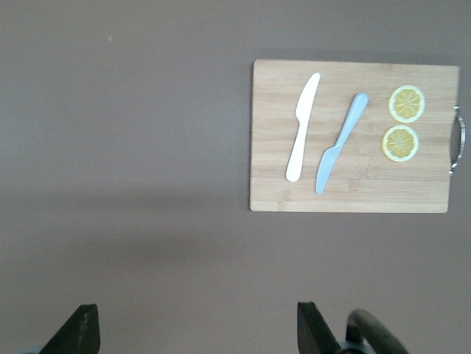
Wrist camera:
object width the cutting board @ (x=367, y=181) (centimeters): 32.7
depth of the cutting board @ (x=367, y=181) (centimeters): 55.0
